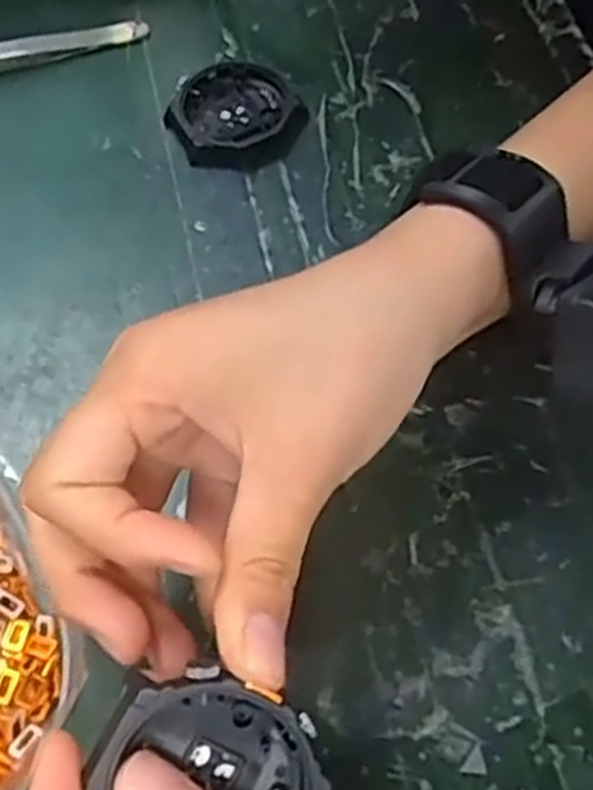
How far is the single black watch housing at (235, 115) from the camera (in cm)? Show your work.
Opposite edges: (164, 114), (307, 114)
True size ≈ 6.0 cm
Size in pixels = 307 - 164 = 143 px
Focal length ≈ 920 px
Depth = focal length * true size / size in pixels = 920 * 6.0 / 143 = 38.6 cm
